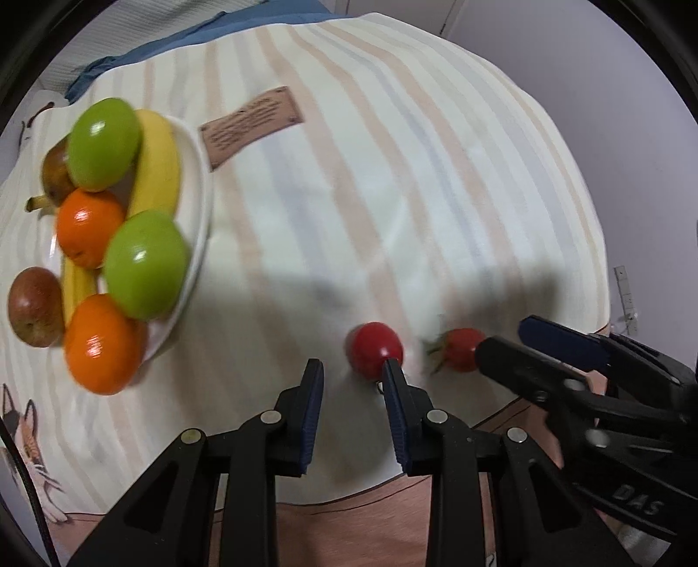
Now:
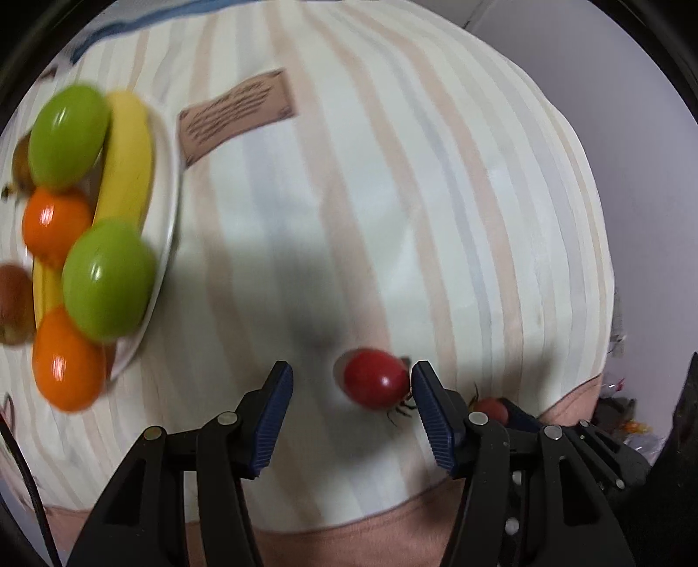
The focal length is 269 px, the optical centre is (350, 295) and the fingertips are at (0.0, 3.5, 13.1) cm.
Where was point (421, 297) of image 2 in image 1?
[419, 256]
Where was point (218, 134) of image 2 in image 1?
[239, 141]
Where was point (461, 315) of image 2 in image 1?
[458, 267]
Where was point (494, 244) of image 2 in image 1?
[480, 207]
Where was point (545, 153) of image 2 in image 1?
[515, 129]
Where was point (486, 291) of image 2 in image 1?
[477, 246]
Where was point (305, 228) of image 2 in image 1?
[321, 209]
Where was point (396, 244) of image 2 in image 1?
[395, 215]
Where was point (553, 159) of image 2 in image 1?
[524, 133]
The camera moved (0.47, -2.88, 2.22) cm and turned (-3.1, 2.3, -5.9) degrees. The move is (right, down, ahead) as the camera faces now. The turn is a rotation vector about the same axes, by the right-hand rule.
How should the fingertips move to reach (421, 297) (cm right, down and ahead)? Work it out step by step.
Same point in image 1: (419, 256)
Lens distortion: small
With the camera's turn undone = (419, 256) rotated by (3.1, -2.3, 5.9) degrees = (413, 248)
Parallax in y = 248 - 297 = -49 px
Pixels from centre = 248 - 295 = -47 px
Depth = (focal length * move down - pixels from centre * move ahead) / parallax = (269 * (-2.88) - (-47) * 2.22) / (-49) = (-774.72 - (-104.34)) / (-49) = -670.38 / (-49) = 13.7 cm
Right of the camera = (x - centre x) * depth / focal length = (421 - 350) * 13.7 / 269 = 3.6 cm
Down from the camera = (y - centre y) * depth / focal length = (297 - 295) * 13.7 / 269 = 0.1 cm
Offset = (right, down, depth) - fingertips = (3.6, 0.1, 13.7) - (0.0, 3.5, 13.1) = (3.6, -3.4, 0.6) cm
Between the fingers? no
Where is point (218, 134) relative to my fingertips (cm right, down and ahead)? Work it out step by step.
Same point in image 1: (239, 141)
Lens distortion: large, but it has little effect on this depth
With the camera's turn undone = (239, 141) rotated by (3.1, -2.3, 5.9) degrees = (240, 106)
Parallax in y = 106 - 134 = -28 px
Pixels from centre = 106 - 295 = -189 px
Depth = (focal length * move down - pixels from centre * move ahead) / parallax = (269 * (-2.88) - (-189) * 2.22) / (-28) = (-774.72 - (-419.58)) / (-28) = -355.14 / (-28) = 12.7 cm
Right of the camera: about -8.0 cm
Down from the camera: about -9.7 cm
Offset = (right, down, depth) - fingertips = (-8.0, -9.7, 12.7) - (0.0, 3.5, 13.1) = (-8.0, -13.2, -0.4) cm
Between the fingers? no
